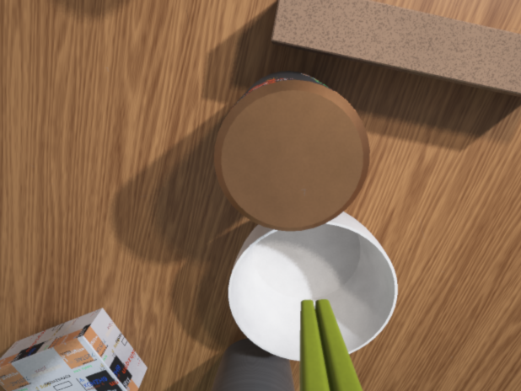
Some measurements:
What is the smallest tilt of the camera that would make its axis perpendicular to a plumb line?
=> 69 deg.
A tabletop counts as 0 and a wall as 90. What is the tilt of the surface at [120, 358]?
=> 90 deg.
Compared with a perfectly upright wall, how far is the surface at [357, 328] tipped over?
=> 6 deg.
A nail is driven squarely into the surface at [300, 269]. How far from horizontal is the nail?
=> 90 deg.
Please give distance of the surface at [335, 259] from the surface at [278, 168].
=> 15.9 centimetres.
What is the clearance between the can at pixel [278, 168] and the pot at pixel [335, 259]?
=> 1.4 centimetres.
